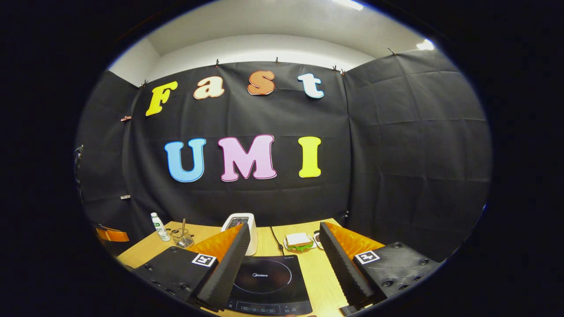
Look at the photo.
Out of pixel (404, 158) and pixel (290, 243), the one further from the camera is pixel (404, 158).
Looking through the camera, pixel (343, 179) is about 1.020 m away.
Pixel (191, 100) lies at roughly 0.787 m from the camera.
